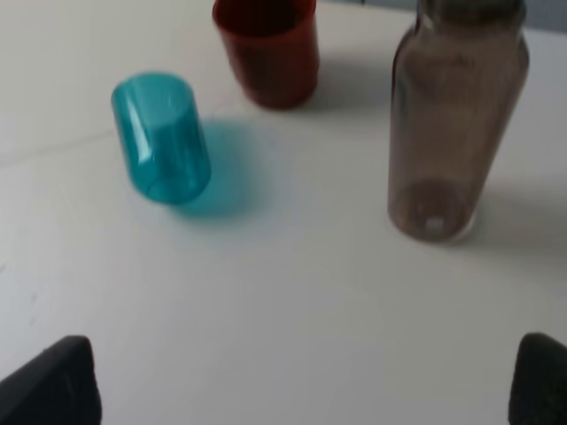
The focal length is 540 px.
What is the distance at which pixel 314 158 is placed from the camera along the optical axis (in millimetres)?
456

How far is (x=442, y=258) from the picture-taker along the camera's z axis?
39.4 cm

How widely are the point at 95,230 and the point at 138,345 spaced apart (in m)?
0.114

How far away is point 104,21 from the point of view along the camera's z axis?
586 millimetres

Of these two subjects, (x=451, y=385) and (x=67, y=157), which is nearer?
(x=451, y=385)

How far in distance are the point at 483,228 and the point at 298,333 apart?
0.158m

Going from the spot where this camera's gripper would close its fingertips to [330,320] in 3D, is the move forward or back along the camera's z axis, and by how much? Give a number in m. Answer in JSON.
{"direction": "forward", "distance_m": 0.256}

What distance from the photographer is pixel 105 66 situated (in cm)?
54.9

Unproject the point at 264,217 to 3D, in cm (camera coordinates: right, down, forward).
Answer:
(-1.7, 0.3, 42.9)

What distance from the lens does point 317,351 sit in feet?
1.200

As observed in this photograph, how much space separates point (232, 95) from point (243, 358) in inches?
9.93

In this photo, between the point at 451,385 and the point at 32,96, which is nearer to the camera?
the point at 451,385

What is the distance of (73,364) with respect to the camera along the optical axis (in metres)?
0.116

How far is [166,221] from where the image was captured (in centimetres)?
43.9

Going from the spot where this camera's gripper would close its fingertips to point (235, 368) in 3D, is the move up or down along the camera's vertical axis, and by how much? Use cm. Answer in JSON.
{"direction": "down", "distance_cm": 7.6}

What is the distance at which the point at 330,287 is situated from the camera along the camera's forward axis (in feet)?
1.274

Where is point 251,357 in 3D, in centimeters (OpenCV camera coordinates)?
(-2.3, 9.8, 36.9)

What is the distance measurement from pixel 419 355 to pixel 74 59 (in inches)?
17.47

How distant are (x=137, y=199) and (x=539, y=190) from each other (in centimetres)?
32.1

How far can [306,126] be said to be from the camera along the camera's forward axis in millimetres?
477

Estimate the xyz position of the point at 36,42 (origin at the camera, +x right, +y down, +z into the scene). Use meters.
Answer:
(-0.265, -0.182, 0.580)

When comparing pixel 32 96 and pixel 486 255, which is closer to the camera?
pixel 486 255

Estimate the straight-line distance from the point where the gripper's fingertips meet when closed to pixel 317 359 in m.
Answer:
0.253

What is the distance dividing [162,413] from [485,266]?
244 millimetres

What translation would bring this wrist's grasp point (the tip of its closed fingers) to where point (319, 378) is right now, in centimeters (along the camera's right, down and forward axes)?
(2.0, 7.9, 23.7)
